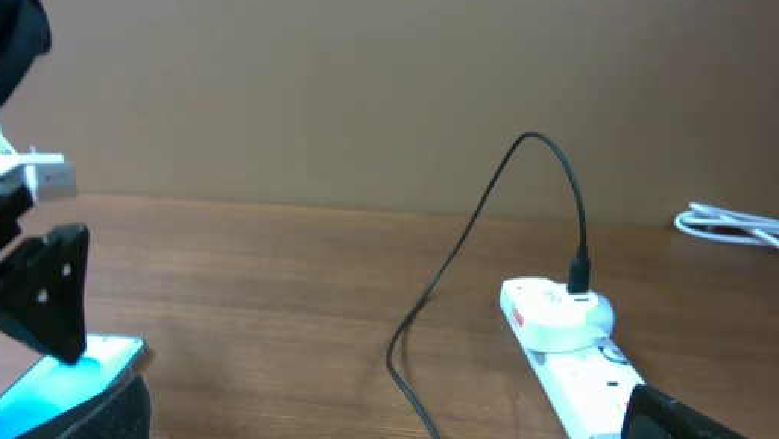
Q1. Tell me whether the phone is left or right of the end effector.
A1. Left

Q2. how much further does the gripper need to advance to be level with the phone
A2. 187 mm

